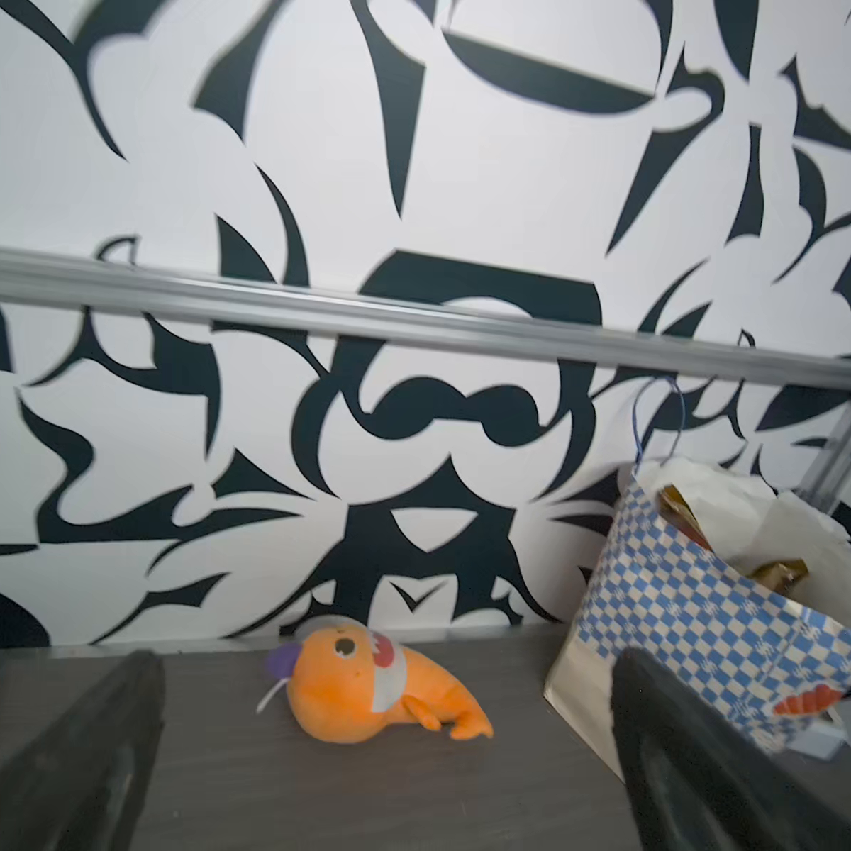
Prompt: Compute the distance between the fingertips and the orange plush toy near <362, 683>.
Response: approx. 16.5 in

